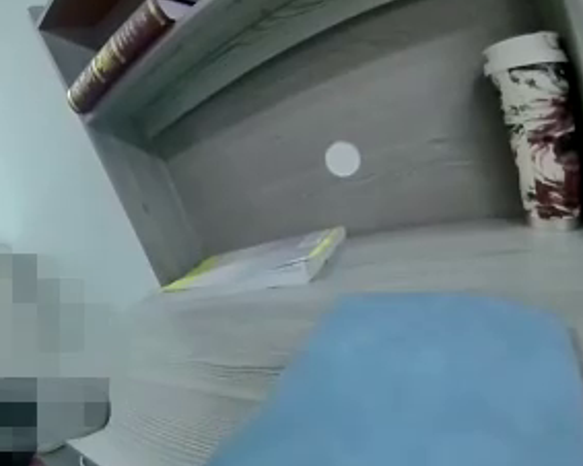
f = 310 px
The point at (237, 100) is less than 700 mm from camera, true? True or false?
True.
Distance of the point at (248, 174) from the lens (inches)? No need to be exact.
22
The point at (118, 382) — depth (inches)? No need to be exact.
10
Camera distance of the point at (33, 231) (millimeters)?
887
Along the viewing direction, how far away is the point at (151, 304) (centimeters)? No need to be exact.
48
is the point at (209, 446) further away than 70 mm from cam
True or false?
True.
